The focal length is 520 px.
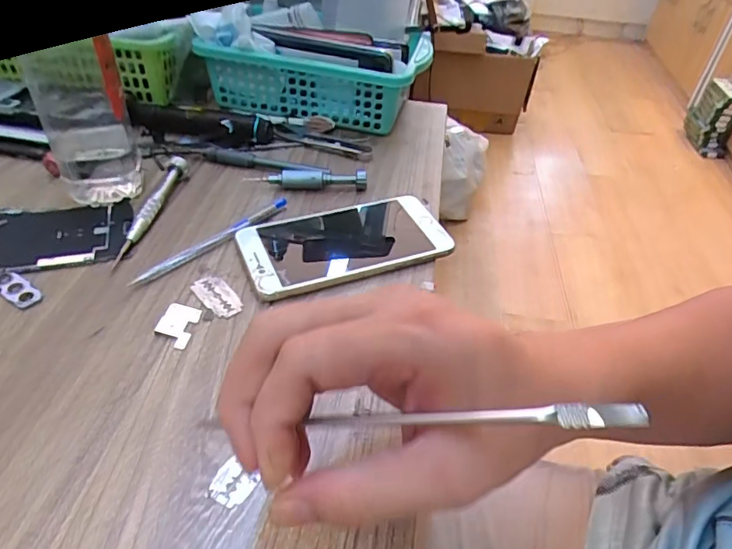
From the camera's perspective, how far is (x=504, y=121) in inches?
83.77

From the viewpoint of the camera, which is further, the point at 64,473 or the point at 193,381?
the point at 193,381

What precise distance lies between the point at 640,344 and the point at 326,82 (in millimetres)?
378

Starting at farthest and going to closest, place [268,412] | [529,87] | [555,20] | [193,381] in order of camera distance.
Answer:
[555,20]
[529,87]
[193,381]
[268,412]

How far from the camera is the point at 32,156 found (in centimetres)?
46.9

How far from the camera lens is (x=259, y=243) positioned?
38.6cm

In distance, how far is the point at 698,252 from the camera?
174.7 centimetres

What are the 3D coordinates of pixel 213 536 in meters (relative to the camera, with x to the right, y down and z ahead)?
(-0.071, 0.121, 0.242)

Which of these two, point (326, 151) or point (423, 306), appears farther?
point (326, 151)

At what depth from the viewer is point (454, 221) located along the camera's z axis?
1.695 m

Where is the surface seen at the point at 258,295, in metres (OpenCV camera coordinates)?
(-0.073, 0.014, 0.354)

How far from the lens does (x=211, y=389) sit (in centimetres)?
30.2

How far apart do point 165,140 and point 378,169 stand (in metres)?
0.209

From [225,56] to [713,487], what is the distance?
545 millimetres

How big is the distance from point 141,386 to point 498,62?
2.182 meters

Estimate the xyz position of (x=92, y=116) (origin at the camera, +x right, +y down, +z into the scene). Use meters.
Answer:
(-0.259, -0.150, 0.496)

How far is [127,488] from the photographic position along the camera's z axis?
25.6cm

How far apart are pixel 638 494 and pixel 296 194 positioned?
360 millimetres

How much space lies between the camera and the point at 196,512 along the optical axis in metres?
0.250

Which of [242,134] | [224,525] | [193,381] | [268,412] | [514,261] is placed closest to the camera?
[268,412]

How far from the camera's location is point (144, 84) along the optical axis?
52.6 cm

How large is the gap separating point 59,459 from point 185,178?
0.264m

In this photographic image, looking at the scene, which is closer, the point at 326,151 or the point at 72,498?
the point at 72,498
